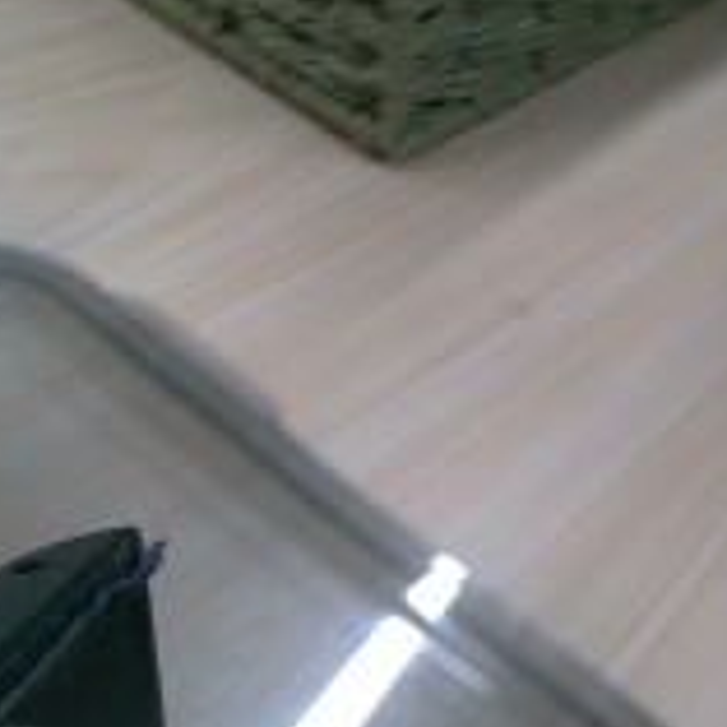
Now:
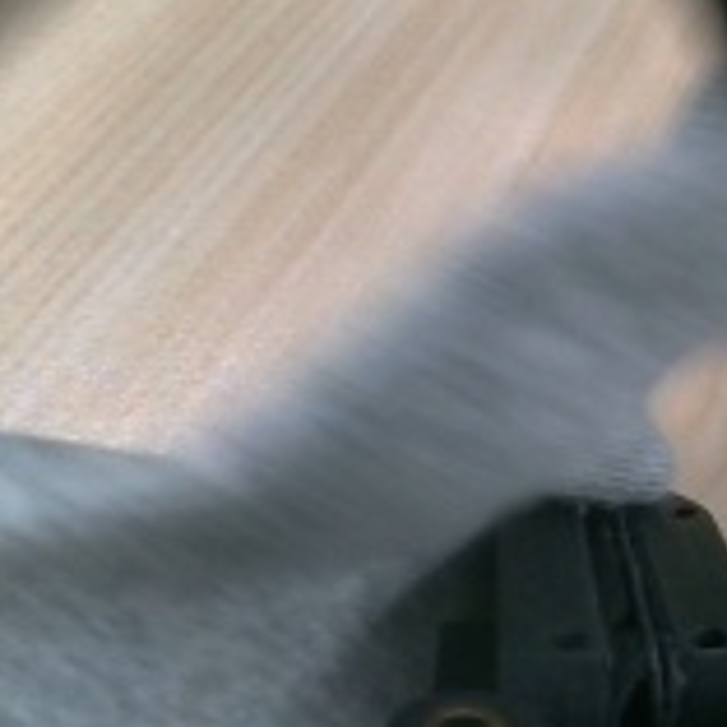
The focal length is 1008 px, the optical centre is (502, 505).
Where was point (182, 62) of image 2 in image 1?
out of view
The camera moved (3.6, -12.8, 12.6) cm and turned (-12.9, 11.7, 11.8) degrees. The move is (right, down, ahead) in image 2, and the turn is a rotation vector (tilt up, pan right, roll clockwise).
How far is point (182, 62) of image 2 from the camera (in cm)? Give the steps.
In image 1: out of view, so can't triangulate
Depth ≈ 14.1 cm
